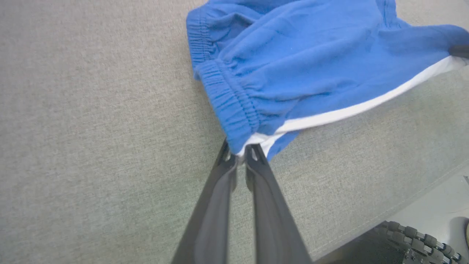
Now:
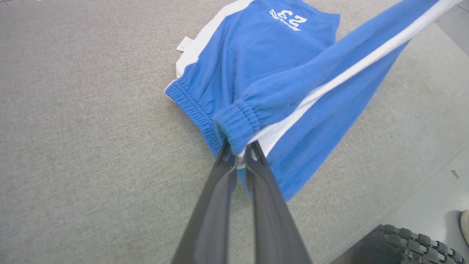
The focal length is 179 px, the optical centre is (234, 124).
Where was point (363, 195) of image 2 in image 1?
[368, 192]
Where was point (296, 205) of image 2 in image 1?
[297, 197]
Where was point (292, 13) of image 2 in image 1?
out of view
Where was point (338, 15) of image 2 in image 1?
out of view
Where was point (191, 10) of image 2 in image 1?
out of view
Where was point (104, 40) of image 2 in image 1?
out of view
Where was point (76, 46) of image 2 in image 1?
out of view
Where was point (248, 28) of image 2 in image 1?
out of view
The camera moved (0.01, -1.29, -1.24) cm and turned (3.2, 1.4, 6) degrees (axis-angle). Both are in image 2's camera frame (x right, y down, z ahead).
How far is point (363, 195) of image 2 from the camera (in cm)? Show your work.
In image 1: (368, 192)
Lens distortion: small
Without the rotation = (368, 192) rotated by (-3.2, -1.4, -6) degrees = (371, 188)
Parallax in x = 371 - 363 = 8 px, too small to triangulate
Estimated depth: about 20.7 cm
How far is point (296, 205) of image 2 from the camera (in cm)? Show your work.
In image 1: (297, 197)
Lens distortion: small
Without the rotation = (297, 197) rotated by (-3.2, -1.4, -6) degrees = (301, 201)
Parallax in x = 301 - 296 = 5 px, too small to triangulate
Estimated depth: about 18.5 cm
